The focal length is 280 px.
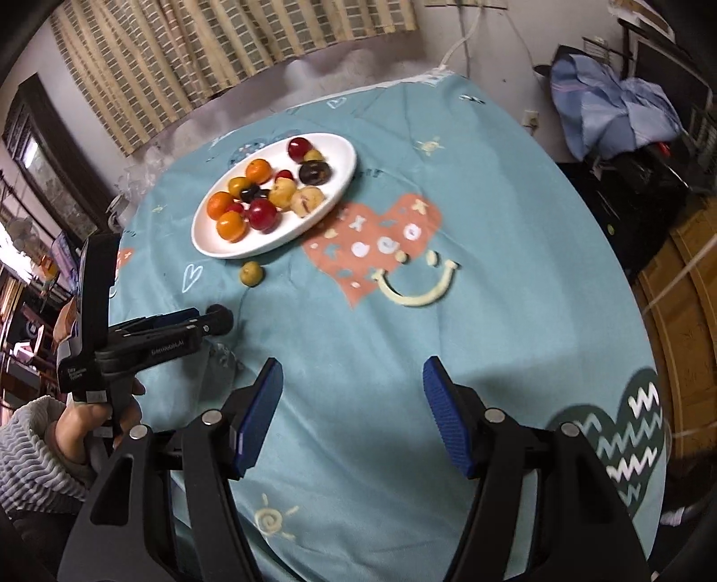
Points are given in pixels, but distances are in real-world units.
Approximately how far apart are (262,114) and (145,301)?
3.328 feet

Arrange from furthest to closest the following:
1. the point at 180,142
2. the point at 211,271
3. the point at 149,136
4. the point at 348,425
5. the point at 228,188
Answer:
the point at 180,142, the point at 149,136, the point at 228,188, the point at 211,271, the point at 348,425

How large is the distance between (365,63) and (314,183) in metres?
0.882

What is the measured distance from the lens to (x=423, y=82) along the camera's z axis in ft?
1.483

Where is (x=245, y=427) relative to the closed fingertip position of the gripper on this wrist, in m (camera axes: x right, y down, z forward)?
(-0.034, 0.004, -0.058)

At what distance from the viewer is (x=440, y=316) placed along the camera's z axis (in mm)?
215

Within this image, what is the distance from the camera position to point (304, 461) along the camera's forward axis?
0.185 m

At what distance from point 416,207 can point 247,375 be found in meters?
0.238

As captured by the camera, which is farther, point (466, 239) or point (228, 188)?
point (228, 188)

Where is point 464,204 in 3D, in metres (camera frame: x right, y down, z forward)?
(0.113, -0.091, 0.259)

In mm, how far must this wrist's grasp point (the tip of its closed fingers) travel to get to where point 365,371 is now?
87

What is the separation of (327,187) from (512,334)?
27.7cm

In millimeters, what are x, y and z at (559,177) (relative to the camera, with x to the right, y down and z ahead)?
(250, -141, 248)

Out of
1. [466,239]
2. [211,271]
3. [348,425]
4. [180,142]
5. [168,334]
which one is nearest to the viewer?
[168,334]

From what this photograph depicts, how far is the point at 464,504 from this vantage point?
136 mm

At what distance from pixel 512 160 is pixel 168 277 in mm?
514

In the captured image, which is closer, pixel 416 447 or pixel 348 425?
pixel 416 447

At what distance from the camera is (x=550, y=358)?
0.548 feet

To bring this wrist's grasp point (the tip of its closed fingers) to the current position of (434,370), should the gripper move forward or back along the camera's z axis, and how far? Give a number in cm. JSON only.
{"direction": "back", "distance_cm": 2.5}

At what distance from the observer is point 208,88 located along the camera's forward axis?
69.7cm

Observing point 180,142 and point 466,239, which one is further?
point 180,142

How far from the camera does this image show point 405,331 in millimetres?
219

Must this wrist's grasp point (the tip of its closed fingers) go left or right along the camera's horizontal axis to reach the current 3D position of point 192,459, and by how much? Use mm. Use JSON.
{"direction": "left", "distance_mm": 43}

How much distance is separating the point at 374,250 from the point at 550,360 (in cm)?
18.9

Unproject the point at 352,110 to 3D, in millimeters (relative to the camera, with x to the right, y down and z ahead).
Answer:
(-5, -356, 456)

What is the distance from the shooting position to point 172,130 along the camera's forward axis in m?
0.944

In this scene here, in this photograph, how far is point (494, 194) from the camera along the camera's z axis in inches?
10.00
